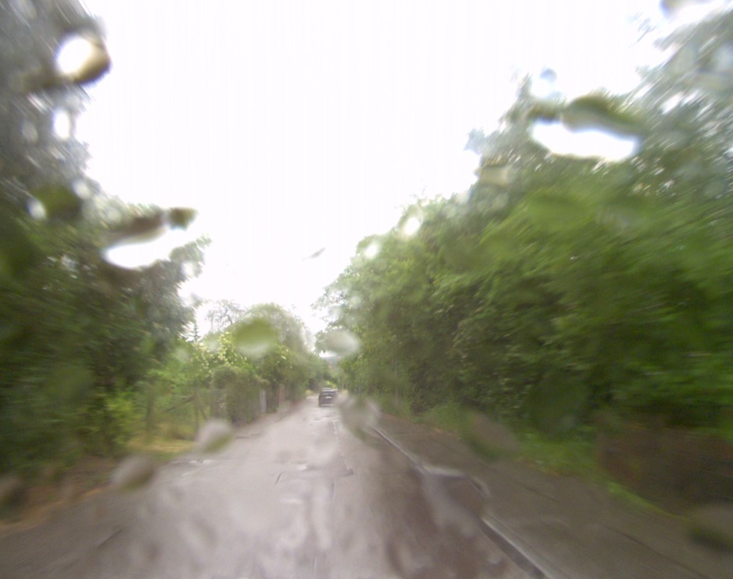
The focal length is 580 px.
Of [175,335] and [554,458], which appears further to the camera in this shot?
[175,335]

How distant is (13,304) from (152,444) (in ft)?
24.0

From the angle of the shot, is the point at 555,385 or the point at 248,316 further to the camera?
the point at 248,316

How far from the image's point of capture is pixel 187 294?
479 inches

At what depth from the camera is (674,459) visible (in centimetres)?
572

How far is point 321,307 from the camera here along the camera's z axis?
33993 millimetres

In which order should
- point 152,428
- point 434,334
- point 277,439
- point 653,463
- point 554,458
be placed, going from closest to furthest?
point 653,463, point 554,458, point 434,334, point 152,428, point 277,439

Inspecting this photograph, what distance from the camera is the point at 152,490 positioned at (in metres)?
7.96

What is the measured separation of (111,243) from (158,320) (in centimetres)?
180

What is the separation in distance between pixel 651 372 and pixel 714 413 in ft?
2.13

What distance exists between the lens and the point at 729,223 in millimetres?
6706

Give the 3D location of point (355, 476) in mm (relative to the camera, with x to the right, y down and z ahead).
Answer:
(-213, 3074, 9280)

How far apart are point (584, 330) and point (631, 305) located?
73 centimetres

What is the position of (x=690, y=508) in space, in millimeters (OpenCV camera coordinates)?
(3005, 2040, 5457)

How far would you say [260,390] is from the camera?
95.4ft

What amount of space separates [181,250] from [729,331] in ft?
30.6

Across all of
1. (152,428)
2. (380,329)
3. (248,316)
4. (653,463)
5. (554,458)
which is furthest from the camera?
(248,316)

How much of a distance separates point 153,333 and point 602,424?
865 centimetres

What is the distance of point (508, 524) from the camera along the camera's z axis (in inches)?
217

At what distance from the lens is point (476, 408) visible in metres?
14.9

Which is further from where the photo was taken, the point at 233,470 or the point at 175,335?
the point at 175,335

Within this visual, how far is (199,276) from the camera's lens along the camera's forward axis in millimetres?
12289

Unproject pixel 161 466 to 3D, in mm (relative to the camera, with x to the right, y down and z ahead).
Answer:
(-4067, 3410, 10657)
